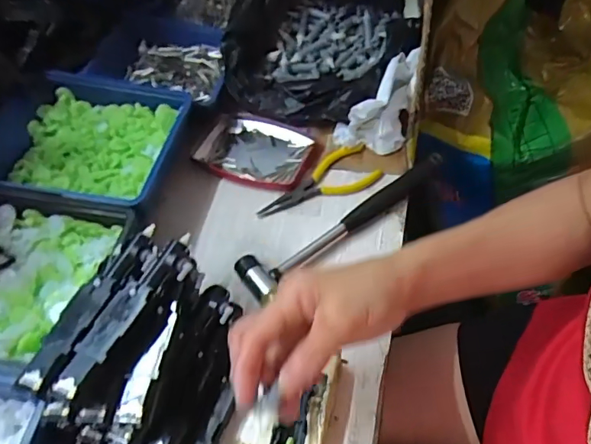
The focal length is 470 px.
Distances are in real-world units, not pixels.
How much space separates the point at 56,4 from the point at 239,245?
1.031ft

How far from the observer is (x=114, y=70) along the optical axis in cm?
59.2

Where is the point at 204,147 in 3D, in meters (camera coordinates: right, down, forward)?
(-0.094, -0.081, 0.538)

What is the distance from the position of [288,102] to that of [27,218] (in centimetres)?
25.6

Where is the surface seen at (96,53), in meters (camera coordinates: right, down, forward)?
(-0.215, -0.187, 0.576)

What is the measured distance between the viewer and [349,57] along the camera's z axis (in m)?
0.57

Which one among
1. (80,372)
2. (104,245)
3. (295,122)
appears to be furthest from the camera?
(295,122)

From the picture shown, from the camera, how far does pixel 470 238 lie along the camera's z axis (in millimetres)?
315

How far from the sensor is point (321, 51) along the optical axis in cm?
57.5

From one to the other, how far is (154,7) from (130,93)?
133 mm

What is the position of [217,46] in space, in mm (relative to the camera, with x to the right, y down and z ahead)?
(-85, -204, 574)

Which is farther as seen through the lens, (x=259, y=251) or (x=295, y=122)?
(x=295, y=122)

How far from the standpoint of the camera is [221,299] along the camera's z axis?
1.225 ft

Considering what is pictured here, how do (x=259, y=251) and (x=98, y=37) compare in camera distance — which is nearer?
(x=259, y=251)

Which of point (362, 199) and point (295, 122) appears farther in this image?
point (295, 122)

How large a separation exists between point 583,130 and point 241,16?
0.43 m

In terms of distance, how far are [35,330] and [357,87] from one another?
36.1cm

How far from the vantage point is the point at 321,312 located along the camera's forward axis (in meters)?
0.27

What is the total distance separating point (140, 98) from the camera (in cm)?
51.5

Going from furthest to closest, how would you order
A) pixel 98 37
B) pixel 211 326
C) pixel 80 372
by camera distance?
pixel 98 37, pixel 211 326, pixel 80 372

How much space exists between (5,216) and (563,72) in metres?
0.67

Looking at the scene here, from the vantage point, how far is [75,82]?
0.52m

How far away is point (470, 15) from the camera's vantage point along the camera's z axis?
0.57m
